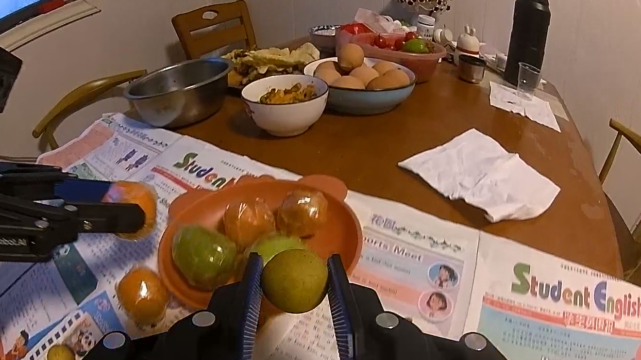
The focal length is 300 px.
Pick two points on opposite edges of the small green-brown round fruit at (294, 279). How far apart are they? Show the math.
True span: about 2.5 cm
Opposite edges: (294, 249), (294, 313)
Span in pixels = 313 - 249 = 64 px
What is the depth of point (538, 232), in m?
0.230
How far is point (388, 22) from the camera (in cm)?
62.5
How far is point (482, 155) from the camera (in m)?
0.336
